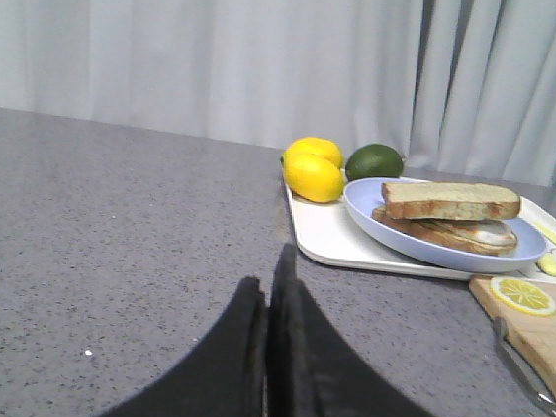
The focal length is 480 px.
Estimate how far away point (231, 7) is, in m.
0.72
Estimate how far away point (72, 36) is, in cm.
72.0
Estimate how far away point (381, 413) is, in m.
0.07
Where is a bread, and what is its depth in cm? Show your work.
Location: (452, 199)
Endpoints: (384, 200), (520, 203)
Size in pixels = √((520 - 384)² + (203 - 200)²) = 136 px
Physical size ≈ 13.8 cm
Distance = focal length · physical size / size in pixels = 480 · 13.8 / 136 = 48.7 cm
